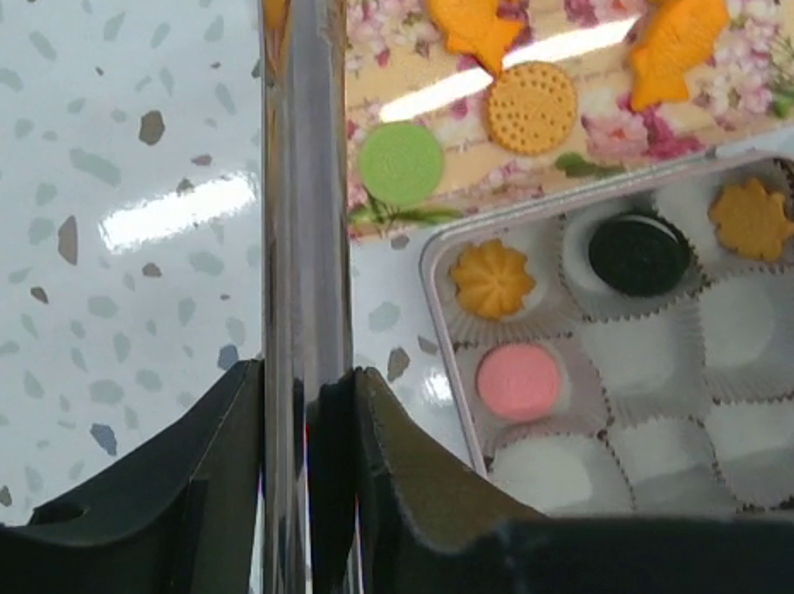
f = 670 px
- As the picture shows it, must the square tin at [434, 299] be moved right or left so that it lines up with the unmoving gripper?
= left
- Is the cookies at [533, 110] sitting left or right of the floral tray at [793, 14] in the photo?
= left
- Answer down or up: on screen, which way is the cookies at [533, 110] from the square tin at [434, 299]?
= up
